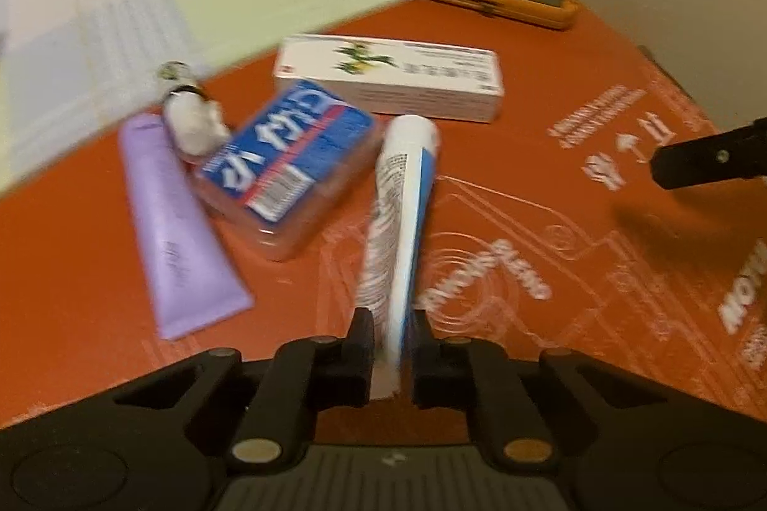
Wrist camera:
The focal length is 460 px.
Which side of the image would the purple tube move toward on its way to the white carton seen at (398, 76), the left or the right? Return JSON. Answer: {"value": "right"}
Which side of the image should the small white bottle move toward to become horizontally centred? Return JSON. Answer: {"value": "right"}
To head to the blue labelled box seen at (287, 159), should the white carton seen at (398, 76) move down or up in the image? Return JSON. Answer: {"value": "down"}
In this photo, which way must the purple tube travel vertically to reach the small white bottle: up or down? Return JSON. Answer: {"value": "up"}
